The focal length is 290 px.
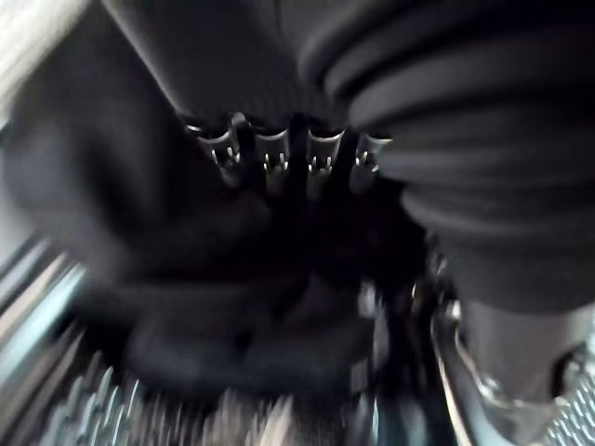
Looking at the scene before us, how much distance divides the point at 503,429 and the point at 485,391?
0.94 inches

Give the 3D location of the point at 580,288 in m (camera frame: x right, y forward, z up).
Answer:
(0.061, 0.064, -0.011)

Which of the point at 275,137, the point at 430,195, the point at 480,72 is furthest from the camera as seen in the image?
the point at 275,137

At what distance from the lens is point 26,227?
145mm

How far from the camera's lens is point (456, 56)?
0.04 metres

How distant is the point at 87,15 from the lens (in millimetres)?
115

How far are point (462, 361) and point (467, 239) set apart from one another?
3.75 inches

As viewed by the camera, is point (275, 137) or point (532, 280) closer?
point (532, 280)

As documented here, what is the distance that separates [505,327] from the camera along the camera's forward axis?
78 mm

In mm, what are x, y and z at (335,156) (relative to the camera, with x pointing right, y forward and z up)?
(13, 121, 35)

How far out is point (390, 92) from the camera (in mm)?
49

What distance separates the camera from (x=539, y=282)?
0.214 feet

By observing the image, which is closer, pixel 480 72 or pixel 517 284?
pixel 480 72

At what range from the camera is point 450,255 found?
7.1 cm

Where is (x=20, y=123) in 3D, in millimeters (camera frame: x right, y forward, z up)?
(-121, 123, 50)

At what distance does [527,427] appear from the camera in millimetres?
103

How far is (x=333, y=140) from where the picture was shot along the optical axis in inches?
4.18

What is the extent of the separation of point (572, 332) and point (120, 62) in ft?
0.56

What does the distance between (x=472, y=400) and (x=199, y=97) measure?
5.77 inches

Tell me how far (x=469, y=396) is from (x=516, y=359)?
0.167ft

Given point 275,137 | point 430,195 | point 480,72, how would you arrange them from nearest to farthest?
point 480,72 < point 430,195 < point 275,137

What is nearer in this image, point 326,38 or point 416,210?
point 326,38

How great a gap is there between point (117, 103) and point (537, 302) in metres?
0.15
